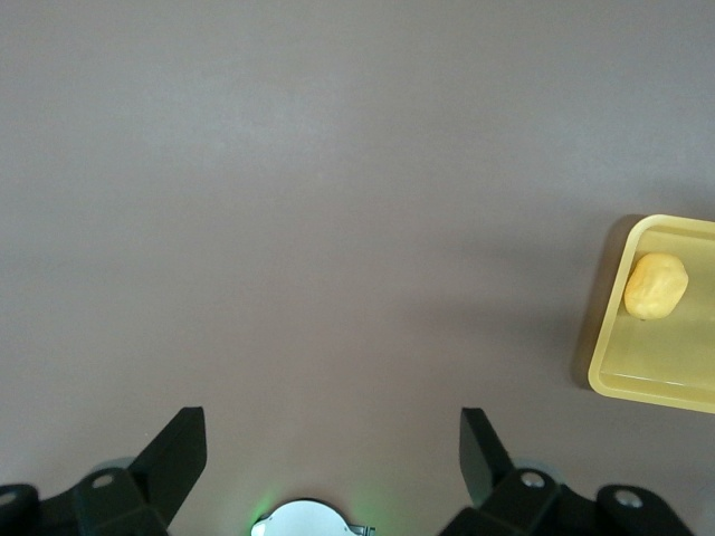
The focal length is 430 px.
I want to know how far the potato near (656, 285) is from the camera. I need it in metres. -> 0.563 m
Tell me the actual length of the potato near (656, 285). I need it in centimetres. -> 9.3 cm
